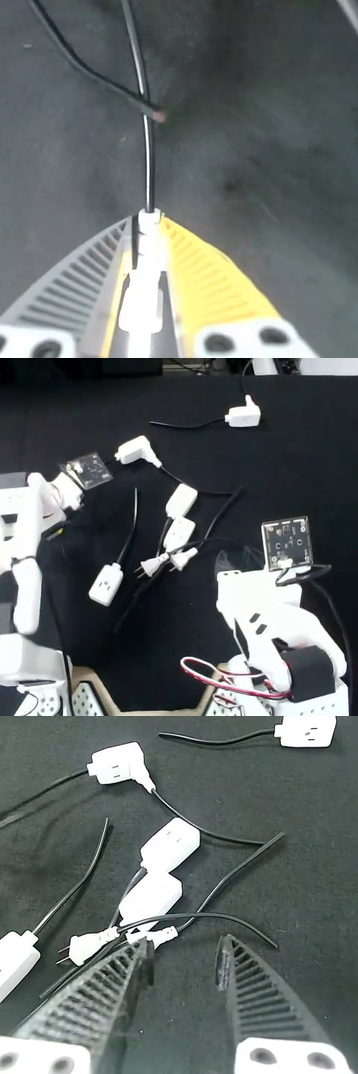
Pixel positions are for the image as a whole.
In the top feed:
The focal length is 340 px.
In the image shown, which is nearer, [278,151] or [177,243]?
[177,243]

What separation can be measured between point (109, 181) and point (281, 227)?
86 millimetres

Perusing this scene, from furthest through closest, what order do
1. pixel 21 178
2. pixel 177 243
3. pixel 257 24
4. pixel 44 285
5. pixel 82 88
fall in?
1. pixel 21 178
2. pixel 82 88
3. pixel 257 24
4. pixel 177 243
5. pixel 44 285

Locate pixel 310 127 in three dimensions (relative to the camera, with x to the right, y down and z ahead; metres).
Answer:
(0.055, -0.022, 0.146)

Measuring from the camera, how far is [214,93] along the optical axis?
147 millimetres

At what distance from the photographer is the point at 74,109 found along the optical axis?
0.522 ft

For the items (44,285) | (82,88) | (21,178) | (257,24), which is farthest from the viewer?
(21,178)

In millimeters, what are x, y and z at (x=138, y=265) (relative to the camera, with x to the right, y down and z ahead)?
(-15, 31, 123)

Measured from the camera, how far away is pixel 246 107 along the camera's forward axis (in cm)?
14.7

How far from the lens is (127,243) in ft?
0.371

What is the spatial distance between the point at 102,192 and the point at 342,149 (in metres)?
0.112

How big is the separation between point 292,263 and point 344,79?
3.44 inches

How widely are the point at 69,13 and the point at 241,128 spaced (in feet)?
0.299

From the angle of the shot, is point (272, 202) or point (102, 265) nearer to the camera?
point (102, 265)

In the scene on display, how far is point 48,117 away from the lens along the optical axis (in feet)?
0.536

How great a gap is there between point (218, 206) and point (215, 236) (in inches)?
0.66

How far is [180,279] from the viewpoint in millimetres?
96

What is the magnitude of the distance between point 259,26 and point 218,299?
0.105 m

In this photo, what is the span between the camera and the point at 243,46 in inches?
5.45

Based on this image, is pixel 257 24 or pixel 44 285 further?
pixel 257 24

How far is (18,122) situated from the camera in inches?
6.59

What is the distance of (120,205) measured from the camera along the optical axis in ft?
0.567

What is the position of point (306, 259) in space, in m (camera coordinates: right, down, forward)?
(0.061, 0.039, 0.169)
